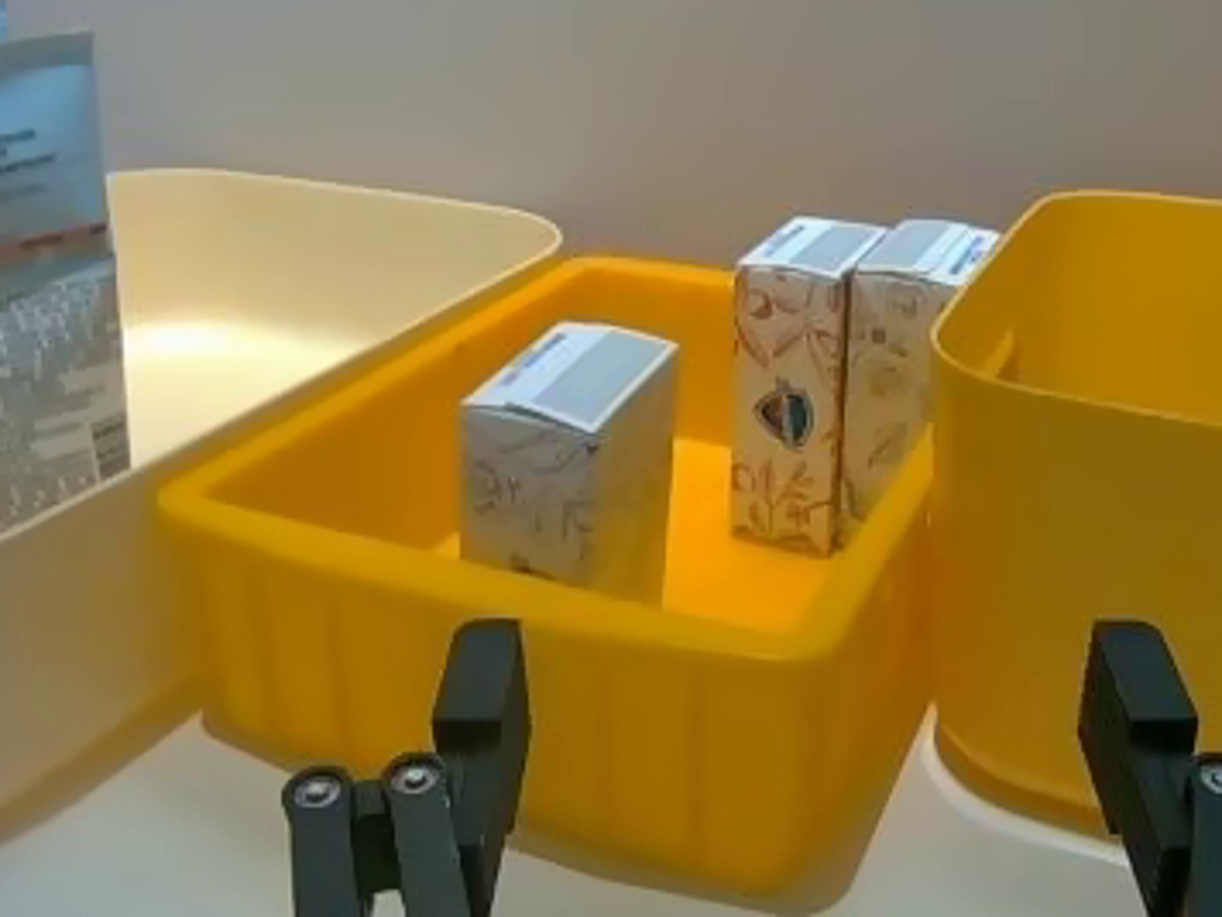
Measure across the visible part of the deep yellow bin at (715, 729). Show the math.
Actual size: about 18.6 cm
Edges: (249, 442), (918, 637)
Apparent size = sqrt((918 - 249)^2 + (637 - 442)^2) = 697 px
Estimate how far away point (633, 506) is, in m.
0.343
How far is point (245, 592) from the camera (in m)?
0.330
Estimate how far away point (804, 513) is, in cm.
44.9
